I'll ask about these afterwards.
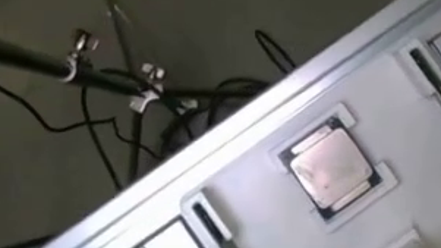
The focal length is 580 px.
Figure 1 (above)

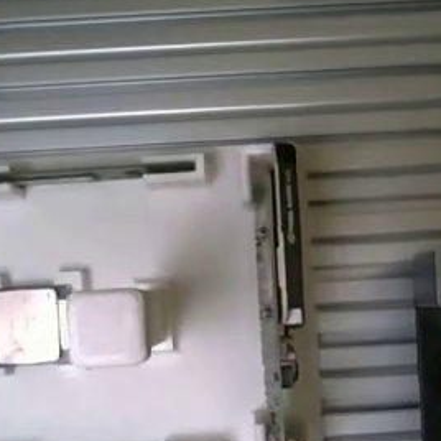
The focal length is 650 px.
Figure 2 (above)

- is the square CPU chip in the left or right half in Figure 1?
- right
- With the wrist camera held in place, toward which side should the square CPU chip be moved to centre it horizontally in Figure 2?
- right
